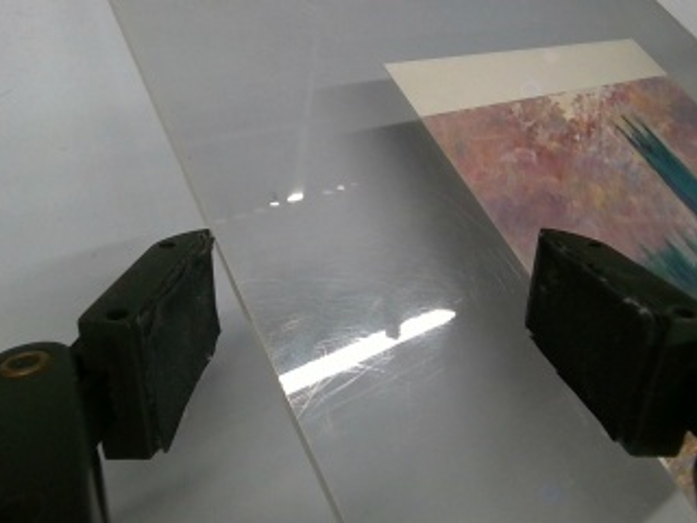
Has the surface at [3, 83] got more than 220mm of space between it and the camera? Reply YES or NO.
NO

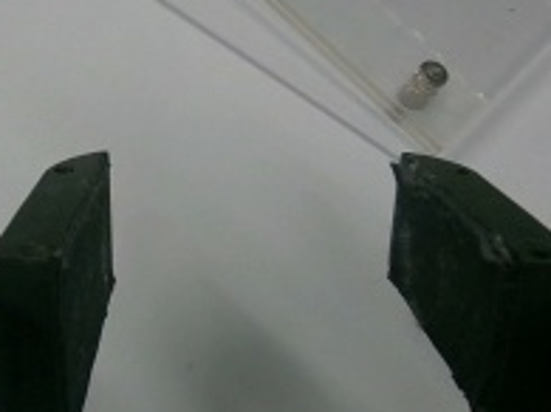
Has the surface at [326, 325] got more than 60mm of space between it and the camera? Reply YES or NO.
YES

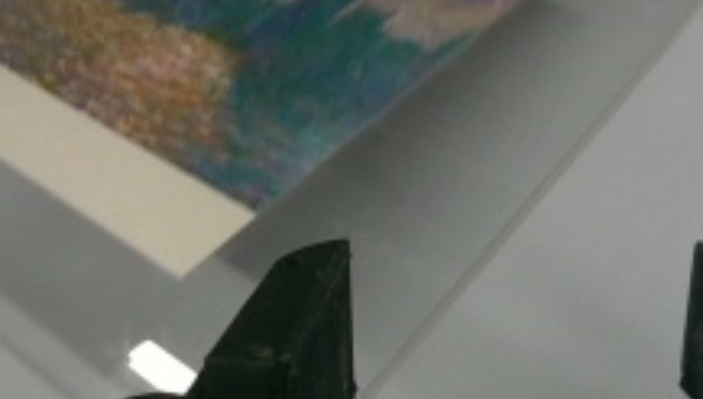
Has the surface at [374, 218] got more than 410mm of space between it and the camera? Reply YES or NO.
NO

